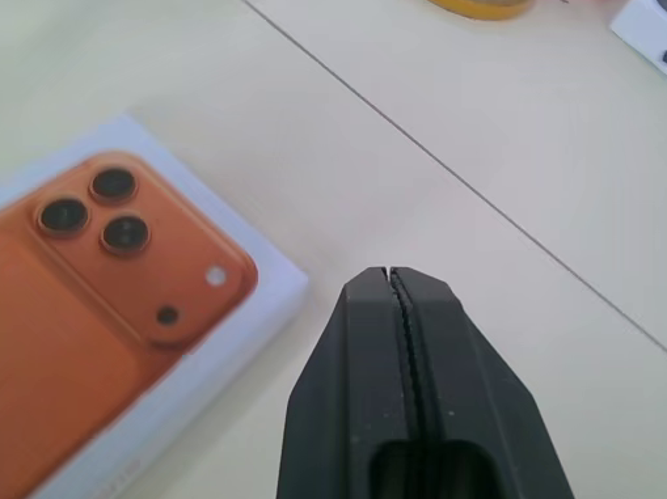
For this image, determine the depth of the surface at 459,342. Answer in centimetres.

7.0

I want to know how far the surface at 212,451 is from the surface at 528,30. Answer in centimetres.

32.1

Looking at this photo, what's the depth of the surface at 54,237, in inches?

6.5

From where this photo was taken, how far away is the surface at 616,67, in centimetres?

34.2

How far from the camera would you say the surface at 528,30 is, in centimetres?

34.0

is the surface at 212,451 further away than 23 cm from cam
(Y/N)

N

